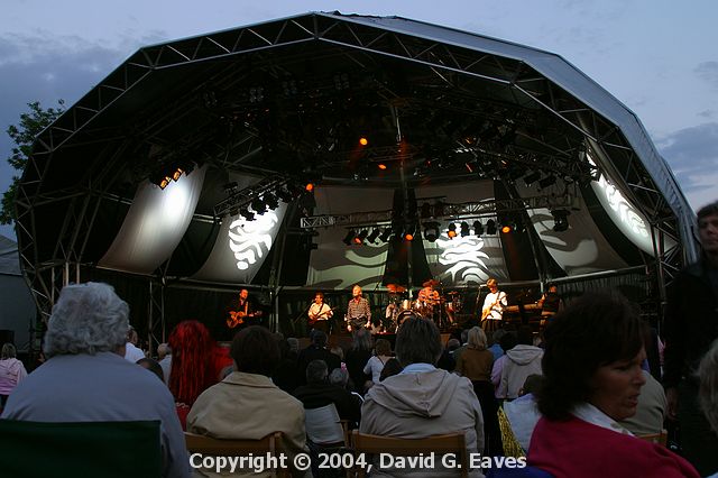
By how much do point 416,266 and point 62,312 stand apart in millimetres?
19585

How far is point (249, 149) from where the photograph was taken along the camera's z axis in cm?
1858

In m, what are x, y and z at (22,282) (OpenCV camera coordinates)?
(-8.15, 1.05, 19.50)

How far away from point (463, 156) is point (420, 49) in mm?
7790

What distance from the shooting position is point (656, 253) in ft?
46.0

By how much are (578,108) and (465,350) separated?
5.71 m

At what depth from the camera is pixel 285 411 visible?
12.5 feet

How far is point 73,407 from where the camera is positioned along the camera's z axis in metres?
2.47

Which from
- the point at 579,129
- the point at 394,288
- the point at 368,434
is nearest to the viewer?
the point at 368,434

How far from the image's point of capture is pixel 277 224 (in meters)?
20.2

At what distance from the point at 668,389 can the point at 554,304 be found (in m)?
14.3

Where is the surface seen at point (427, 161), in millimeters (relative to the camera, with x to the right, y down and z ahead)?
(1497, -1692, 17453)

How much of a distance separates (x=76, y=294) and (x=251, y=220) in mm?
14940

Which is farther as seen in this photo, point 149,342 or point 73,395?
point 149,342

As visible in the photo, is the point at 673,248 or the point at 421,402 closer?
the point at 421,402

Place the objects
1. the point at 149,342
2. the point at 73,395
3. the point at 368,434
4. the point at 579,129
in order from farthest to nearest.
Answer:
the point at 149,342
the point at 579,129
the point at 368,434
the point at 73,395

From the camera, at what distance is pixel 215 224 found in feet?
61.6

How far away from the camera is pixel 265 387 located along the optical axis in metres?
3.90

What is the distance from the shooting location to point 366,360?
359 inches

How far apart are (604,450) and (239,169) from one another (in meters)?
17.3

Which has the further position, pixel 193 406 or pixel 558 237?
pixel 558 237

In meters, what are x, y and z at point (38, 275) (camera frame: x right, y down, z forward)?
(-5.84, 0.66, 14.66)

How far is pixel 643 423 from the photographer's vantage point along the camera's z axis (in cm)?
409
